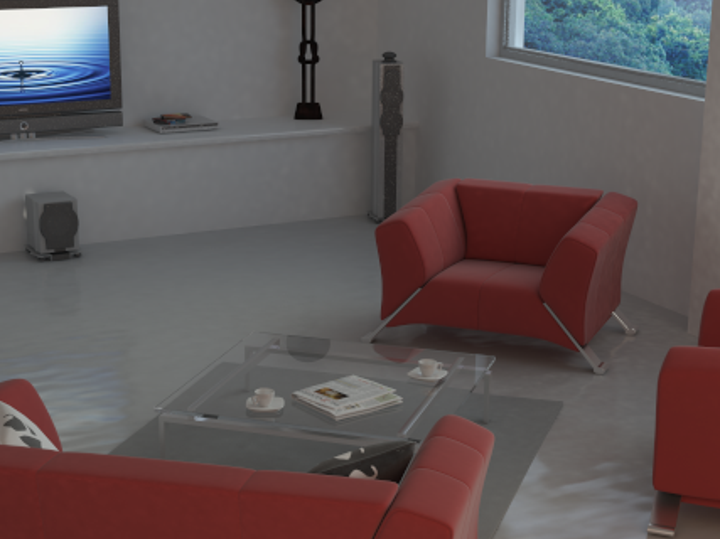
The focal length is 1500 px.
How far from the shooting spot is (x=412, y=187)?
1090 cm

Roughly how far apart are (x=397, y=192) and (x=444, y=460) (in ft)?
20.2

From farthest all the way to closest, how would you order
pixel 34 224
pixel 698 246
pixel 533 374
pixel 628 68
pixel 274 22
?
pixel 274 22 → pixel 34 224 → pixel 628 68 → pixel 698 246 → pixel 533 374

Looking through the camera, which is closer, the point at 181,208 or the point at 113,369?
the point at 113,369

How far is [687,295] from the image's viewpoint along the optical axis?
8.32m

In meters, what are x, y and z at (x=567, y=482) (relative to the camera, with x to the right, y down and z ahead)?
(0.84, 0.86, 6.02)

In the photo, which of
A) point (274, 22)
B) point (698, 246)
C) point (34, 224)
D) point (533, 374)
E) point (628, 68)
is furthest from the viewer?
point (274, 22)

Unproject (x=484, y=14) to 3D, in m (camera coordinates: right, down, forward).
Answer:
(0.81, -1.67, 9.83)

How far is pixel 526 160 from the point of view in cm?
957

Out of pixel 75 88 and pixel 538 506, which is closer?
pixel 538 506

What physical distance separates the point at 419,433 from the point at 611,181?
353cm

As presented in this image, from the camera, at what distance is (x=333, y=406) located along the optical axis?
5.91 m

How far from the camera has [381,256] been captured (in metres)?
7.62

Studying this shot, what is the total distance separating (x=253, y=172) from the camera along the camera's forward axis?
10273mm

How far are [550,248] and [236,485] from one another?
161 inches

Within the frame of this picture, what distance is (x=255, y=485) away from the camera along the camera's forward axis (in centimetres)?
410

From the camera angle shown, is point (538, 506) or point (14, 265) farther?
point (14, 265)

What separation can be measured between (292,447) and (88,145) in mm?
3957

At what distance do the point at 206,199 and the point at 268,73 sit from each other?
1.21 m

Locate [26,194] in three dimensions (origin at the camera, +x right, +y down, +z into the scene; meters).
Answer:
(-2.12, -0.48, 9.51)

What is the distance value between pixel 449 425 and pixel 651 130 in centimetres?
417

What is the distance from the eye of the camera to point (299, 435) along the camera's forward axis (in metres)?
5.87

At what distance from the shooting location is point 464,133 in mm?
10207
